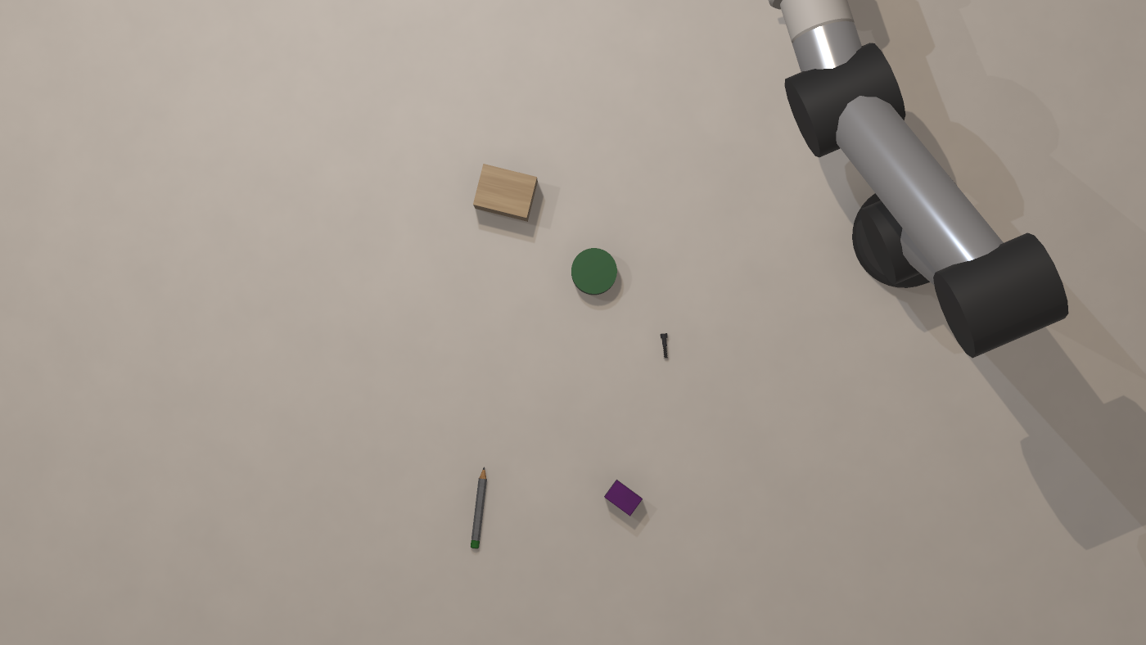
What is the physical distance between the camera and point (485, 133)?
1995 mm

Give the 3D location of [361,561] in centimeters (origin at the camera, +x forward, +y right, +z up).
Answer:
(197.8, -22.5, -25.5)

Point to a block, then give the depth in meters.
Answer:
(623,498), 1.953 meters

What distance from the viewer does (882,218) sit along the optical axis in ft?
6.12

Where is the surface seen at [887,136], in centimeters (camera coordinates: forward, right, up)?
(176.3, 29.9, 17.7)

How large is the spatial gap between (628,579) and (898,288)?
42.5 centimetres

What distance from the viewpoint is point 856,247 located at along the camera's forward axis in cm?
196.7

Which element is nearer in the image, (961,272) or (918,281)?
(961,272)

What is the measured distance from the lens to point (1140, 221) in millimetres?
1991

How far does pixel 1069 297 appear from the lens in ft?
6.52

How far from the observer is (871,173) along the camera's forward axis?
1.77 metres

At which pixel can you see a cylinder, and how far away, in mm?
(593, 271), 1963 mm

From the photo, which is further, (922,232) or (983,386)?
(983,386)

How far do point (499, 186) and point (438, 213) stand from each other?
85 millimetres

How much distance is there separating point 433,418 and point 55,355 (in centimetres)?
41.0

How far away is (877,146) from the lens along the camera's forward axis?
5.783ft

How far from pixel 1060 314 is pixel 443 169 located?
68.2cm

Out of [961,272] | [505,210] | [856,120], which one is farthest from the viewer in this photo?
[505,210]

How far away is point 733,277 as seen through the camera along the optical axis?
1989 mm
